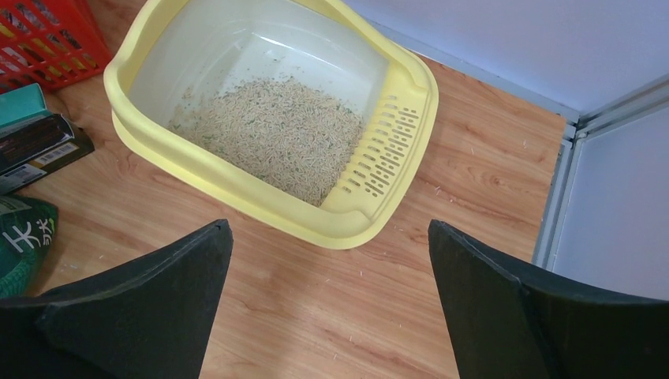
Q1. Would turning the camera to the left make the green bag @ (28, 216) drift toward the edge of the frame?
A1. No.

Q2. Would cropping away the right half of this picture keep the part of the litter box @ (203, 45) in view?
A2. Yes.

